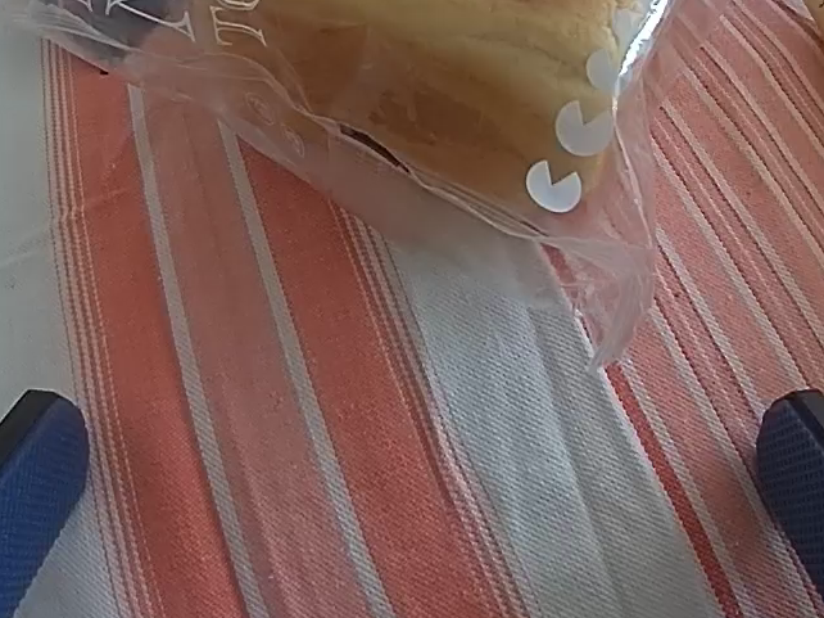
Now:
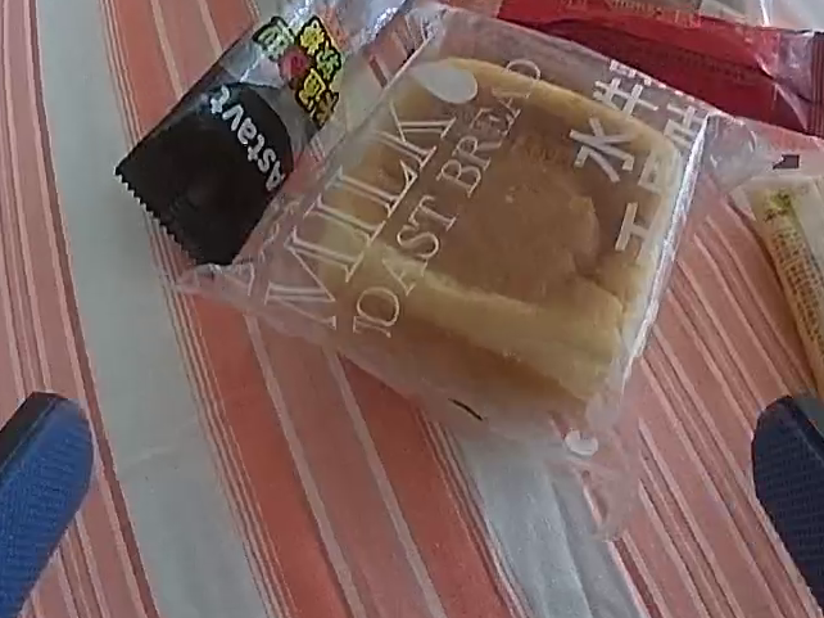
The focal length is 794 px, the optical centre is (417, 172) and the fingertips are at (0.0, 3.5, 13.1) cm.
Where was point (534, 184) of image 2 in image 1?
out of view
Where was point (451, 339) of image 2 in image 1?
[346, 29]
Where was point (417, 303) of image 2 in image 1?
out of view
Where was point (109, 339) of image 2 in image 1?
out of view
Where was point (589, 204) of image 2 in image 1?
out of view
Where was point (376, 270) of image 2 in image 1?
out of view
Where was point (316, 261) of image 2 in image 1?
out of view
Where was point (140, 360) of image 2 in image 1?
out of view
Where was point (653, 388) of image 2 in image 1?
[682, 199]
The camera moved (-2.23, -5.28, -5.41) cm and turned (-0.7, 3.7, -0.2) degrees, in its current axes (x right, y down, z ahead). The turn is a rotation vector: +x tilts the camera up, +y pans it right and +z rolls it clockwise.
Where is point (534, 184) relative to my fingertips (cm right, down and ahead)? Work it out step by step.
In image 1: out of view, so can't triangulate
Depth ~ 17.3 cm
Right of the camera = (x - centre x) * depth / focal length = (534 - 417) * 17.3 / 794 = 2.5 cm
Down from the camera = (y - centre y) * depth / focal length = (184 - 172) * 17.3 / 794 = 0.3 cm
Offset = (right, down, depth) - fingertips = (2.5, 0.3, 17.3) - (0.0, 3.5, 13.1) = (2.5, -3.2, 4.2) cm
Between the fingers? no
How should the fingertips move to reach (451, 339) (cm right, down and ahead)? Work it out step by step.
In image 1: (346, 29)
Lens distortion: small
Corrected for the turn = (346, 29) rotated by (0.7, -3.7, 0.2) degrees = (294, 17)
Disparity in y = 17 - 339 = -322 px
Pixels from centre = 17 - 172 = -155 px
Depth = (focal length * move down - pixels from centre * move ahead) / disparity = (794 * (-5.28) - (-155) * (-5.41)) / (-322) = (-4192.32 - 838.55) / (-322) = -5030.87 / (-322) = 15.6 cm
Right of the camera = (x - centre x) * depth / focal length = (451 - 417) * 15.6 / 794 = 0.7 cm
Down from the camera = (y - centre y) * depth / focal length = (339 - 172) * 15.6 / 794 = 3.3 cm
Offset = (right, down, depth) - fingertips = (0.7, 3.3, 15.6) - (0.0, 3.5, 13.1) = (0.7, -0.2, 2.5) cm
Between the fingers? no
